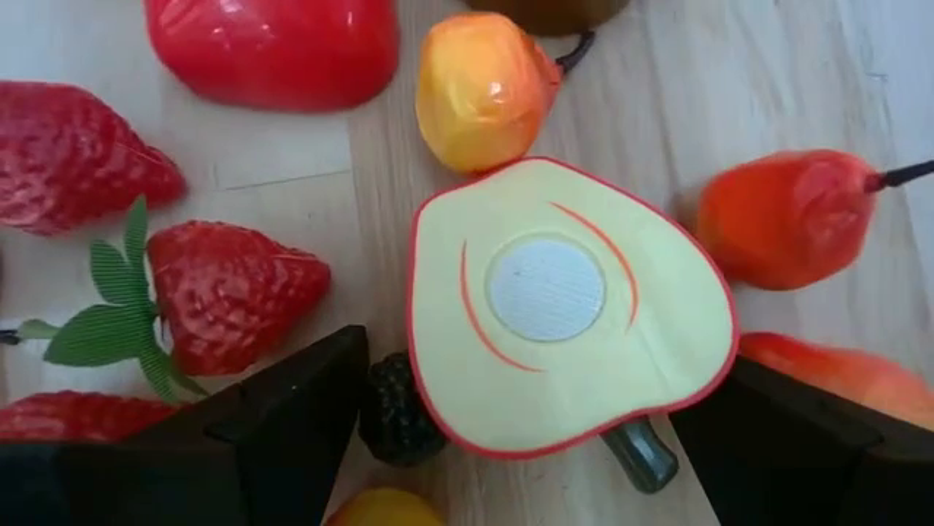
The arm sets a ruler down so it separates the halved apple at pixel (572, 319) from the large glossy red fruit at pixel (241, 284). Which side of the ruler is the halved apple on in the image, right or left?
Right
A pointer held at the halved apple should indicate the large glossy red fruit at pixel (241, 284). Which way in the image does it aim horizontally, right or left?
Left
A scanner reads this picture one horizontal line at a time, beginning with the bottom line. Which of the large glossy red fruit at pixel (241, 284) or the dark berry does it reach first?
The dark berry
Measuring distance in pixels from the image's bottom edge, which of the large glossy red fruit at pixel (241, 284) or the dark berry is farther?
The large glossy red fruit
